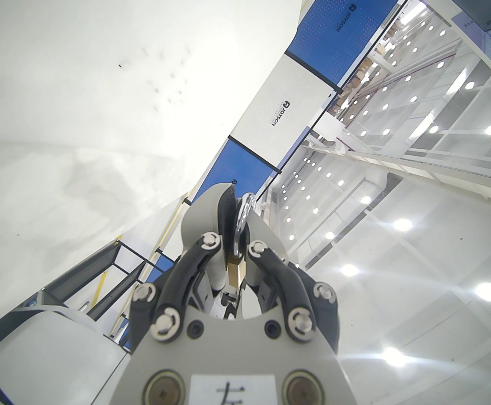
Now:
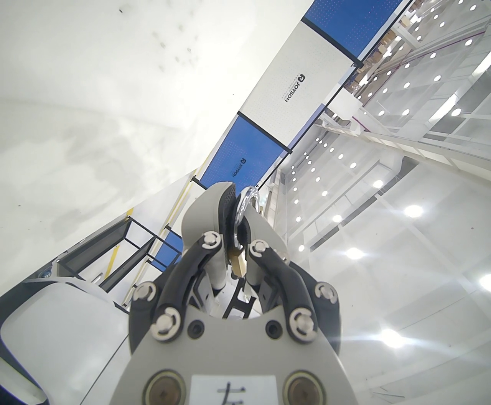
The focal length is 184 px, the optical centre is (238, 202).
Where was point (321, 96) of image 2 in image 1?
[306, 120]
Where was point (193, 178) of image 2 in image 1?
[185, 199]
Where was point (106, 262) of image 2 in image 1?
[93, 290]
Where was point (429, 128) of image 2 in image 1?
[409, 145]
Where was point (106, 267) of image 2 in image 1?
[92, 294]
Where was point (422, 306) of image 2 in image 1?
[421, 321]
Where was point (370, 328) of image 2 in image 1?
[371, 348]
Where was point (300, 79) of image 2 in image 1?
[285, 105]
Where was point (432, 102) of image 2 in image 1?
[411, 122]
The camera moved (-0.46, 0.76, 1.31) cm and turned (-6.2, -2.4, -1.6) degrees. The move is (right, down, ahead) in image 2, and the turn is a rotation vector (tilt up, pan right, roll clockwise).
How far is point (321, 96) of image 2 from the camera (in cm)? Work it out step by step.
In image 1: (306, 120)
Lens distortion: small
Without the rotation = (306, 120) rotated by (6.2, 2.4, 1.6) degrees = (322, 95)
Parallax in x = 322 - 321 = 1 px, too small to triangulate
Estimated depth ~ 252.6 cm
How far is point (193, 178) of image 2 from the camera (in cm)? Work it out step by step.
In image 1: (185, 199)
Lens distortion: small
Without the rotation = (185, 199) rotated by (6.2, 2.4, 1.6) degrees = (193, 178)
Parallax in x = 193 - 193 = 0 px, too small to triangulate
Estimated depth ~ 364.9 cm
